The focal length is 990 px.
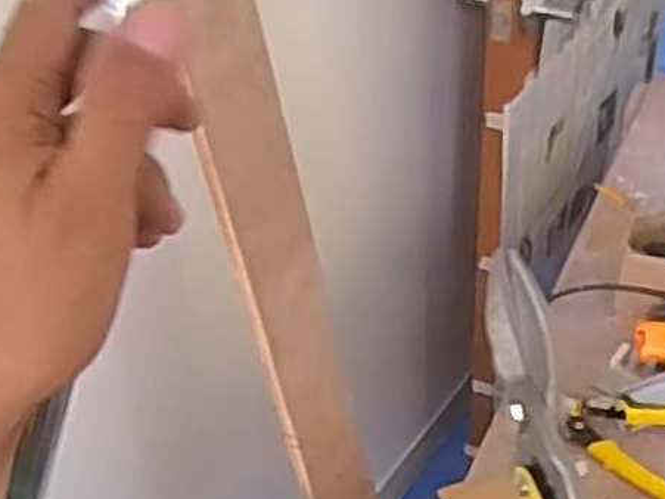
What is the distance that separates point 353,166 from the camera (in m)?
1.53

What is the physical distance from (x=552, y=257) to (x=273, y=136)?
0.85 meters

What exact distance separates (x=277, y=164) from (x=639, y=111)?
37.60 inches

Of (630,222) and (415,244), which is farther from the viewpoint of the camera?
(415,244)

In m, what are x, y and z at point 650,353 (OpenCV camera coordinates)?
(0.367, 0.119, 1.120)

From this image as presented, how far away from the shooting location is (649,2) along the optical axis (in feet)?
5.85

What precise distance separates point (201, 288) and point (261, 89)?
338mm

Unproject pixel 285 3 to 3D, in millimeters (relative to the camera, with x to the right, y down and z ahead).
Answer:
(-61, -323, 1356)

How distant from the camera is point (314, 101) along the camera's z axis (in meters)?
1.46

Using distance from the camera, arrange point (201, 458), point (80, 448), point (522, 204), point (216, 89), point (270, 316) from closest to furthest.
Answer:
point (216, 89) → point (270, 316) → point (80, 448) → point (201, 458) → point (522, 204)

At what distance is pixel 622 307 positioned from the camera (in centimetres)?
119.3

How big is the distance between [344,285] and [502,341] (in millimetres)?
1260

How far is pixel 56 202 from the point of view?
29.6cm

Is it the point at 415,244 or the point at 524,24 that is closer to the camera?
the point at 524,24

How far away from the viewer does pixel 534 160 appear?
58.65 inches

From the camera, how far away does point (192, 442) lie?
1.20 metres

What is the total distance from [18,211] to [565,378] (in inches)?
38.68

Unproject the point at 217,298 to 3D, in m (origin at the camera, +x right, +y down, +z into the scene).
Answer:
(-0.133, 0.058, 1.157)

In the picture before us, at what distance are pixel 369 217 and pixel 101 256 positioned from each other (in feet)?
4.21

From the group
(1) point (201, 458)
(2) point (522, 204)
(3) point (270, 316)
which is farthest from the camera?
(2) point (522, 204)

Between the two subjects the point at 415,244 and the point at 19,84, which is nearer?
the point at 19,84

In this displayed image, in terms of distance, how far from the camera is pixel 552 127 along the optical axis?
152.4cm

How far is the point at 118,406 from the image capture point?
1.09m
